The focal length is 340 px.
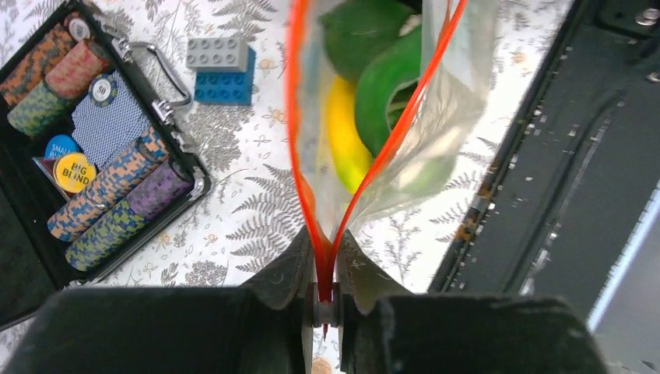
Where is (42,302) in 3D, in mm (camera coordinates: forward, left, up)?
(375, 328, -127)

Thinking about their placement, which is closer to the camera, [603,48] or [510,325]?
[510,325]

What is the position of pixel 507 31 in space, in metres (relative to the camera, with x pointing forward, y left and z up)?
(0.329, -0.175, 0.158)

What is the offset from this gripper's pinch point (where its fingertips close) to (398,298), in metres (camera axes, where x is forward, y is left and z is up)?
(-0.116, -0.009, 0.008)

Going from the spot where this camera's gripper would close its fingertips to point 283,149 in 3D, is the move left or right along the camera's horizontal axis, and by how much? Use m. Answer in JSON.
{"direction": "left", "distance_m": 0.052}

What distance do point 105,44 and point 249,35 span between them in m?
0.169

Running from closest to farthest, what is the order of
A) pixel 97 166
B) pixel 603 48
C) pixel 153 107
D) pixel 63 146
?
pixel 603 48, pixel 153 107, pixel 97 166, pixel 63 146

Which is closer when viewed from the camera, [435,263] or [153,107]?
[435,263]

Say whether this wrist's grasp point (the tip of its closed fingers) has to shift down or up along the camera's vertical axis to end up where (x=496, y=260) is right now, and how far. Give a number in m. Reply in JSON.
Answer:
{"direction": "down", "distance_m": 0.050}

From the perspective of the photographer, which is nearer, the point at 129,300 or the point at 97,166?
the point at 129,300

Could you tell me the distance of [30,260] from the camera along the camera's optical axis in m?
0.394

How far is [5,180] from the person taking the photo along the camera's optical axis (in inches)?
16.42

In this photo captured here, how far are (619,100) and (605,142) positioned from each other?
4.0 cm

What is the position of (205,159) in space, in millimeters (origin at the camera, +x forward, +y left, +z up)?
(399, 151, 37)

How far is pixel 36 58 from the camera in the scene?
0.405m

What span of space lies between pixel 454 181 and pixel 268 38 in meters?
0.262

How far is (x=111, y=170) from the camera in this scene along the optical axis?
372 millimetres

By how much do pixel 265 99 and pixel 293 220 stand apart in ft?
0.467

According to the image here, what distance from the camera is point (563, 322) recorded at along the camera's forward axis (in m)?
0.032

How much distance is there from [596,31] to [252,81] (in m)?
0.348

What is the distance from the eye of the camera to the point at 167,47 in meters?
0.414

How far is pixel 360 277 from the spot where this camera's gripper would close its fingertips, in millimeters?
62

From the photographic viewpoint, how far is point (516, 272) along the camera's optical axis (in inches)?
12.61

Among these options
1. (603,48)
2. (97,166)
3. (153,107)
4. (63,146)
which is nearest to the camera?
(603,48)

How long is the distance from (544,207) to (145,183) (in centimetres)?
41.1

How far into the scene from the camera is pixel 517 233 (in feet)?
1.054

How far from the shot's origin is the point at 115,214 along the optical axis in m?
0.370
